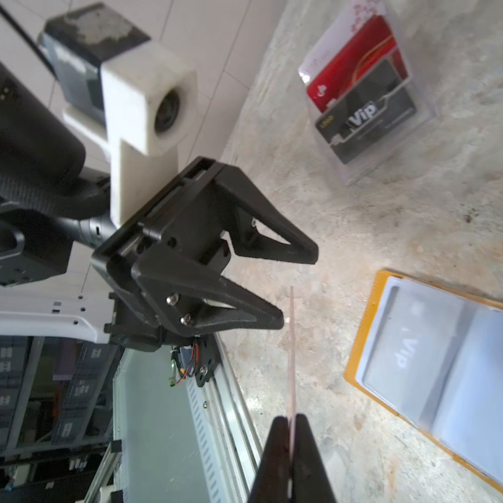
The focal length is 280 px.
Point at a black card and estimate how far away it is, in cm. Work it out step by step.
Location: (375, 107)
Edges: (350, 89), (384, 135)
Size in the image = sqrt((384 - 350)^2 + (135 - 89)^2) = 57 px
Real size ≈ 5.4 cm
Depth = focal length * real size / size in the image = 280 * 5.4 / 57 = 26.5 cm
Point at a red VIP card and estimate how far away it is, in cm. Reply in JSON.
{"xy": [372, 42], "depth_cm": 25.7}
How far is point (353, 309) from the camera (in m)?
0.284
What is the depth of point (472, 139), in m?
0.229
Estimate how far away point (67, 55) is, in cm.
10.0
